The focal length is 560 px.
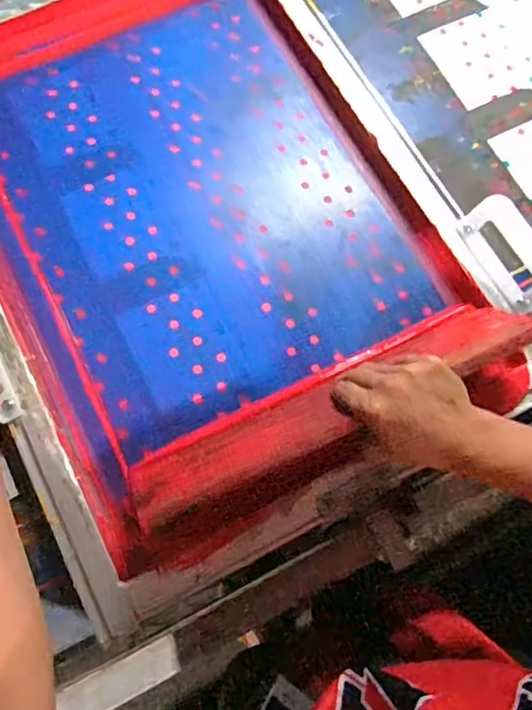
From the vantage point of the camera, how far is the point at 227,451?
1.658 feet

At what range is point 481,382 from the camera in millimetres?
586

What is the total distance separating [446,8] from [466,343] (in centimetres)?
49.1

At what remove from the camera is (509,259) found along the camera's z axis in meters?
0.62

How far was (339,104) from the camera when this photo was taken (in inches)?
26.90

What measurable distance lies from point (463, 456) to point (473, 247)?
0.844 feet

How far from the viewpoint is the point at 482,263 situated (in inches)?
24.44

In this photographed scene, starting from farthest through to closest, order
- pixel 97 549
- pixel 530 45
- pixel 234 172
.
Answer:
1. pixel 530 45
2. pixel 234 172
3. pixel 97 549

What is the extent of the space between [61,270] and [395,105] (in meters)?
0.45

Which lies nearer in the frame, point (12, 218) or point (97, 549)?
point (97, 549)

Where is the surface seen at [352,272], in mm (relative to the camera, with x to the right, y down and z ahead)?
(95, -92, 635)

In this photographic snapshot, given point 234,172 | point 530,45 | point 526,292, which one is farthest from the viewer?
point 530,45

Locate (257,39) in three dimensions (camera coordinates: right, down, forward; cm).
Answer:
(-1.3, -40.4, 72.6)

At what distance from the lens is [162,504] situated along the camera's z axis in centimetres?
46.5

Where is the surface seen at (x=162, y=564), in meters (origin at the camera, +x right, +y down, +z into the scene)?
(-0.098, 0.198, 0.520)

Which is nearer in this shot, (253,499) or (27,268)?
(253,499)

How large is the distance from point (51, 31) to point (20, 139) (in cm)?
15.9

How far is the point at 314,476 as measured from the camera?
528mm

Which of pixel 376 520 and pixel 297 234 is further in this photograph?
pixel 297 234

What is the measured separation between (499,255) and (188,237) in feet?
1.11

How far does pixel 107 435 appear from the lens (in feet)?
1.85

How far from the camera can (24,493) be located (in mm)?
536

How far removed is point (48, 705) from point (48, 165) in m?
0.56
